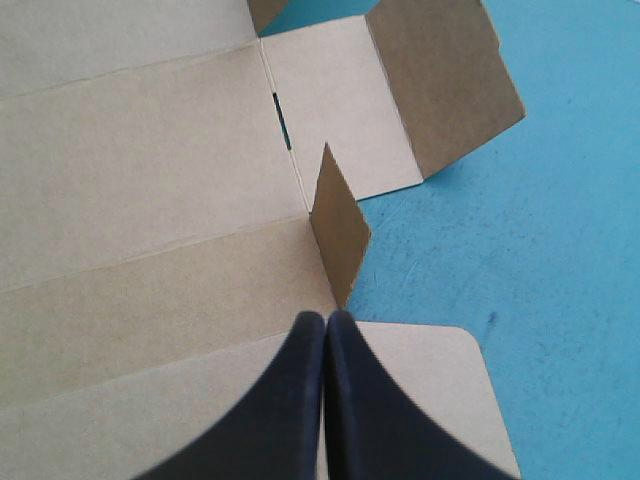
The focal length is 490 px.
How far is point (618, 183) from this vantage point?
1.404 ft

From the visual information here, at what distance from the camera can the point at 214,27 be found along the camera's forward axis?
484 millimetres

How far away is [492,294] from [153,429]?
0.28 m

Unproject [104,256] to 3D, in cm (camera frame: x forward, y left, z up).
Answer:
(40.6, 17.5, -3.2)

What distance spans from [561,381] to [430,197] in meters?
0.17

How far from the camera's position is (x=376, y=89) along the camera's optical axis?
18.14 inches

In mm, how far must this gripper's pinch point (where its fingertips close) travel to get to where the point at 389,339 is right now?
276

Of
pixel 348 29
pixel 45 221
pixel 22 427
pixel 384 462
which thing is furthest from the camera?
pixel 348 29

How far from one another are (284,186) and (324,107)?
0.09 m

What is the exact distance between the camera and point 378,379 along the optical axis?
0.287 feet

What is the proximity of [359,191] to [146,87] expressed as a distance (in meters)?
0.22

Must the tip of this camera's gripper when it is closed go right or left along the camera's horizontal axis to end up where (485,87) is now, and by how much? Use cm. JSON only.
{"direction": "right", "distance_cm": 11.6}

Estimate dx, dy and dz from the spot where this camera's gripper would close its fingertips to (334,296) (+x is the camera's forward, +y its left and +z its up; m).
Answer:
(0.269, -0.011, -0.031)

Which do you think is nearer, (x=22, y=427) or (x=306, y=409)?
(x=306, y=409)

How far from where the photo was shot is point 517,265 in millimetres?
405

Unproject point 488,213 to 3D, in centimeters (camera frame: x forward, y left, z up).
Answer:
(42.0, -14.4, 0.3)

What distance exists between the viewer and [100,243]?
0.41 meters

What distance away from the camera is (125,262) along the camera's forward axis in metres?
0.40

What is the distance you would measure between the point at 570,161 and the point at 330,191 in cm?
23.1

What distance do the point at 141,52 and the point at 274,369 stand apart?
455mm

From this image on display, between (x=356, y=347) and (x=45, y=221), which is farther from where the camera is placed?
(x=45, y=221)

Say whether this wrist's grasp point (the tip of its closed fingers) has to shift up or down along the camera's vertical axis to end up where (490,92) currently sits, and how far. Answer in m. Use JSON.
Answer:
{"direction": "up", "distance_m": 0.119}

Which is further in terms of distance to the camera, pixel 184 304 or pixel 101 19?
pixel 101 19

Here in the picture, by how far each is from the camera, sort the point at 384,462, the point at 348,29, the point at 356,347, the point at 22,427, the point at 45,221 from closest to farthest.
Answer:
the point at 384,462
the point at 356,347
the point at 22,427
the point at 45,221
the point at 348,29

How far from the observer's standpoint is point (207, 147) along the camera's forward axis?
0.44 m

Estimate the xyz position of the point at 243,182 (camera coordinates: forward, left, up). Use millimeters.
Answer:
(428, 65, 30)

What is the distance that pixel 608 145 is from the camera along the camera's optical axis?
1.444 feet
